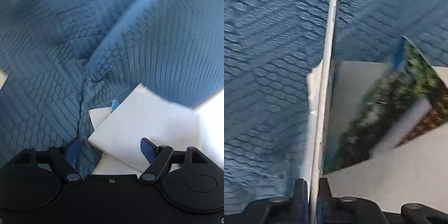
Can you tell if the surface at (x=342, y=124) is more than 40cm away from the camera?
no
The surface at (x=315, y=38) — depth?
Its depth is about 31.9cm.
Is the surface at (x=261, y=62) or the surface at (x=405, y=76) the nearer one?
The surface at (x=405, y=76) is closer to the camera.
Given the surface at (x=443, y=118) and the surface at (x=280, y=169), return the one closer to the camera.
Pretty sure it's the surface at (x=443, y=118).
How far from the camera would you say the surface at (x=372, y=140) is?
That's 23.9cm.
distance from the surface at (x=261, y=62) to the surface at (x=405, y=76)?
Close to 15.6cm.
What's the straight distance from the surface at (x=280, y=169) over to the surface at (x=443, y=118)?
Close to 21.3cm.
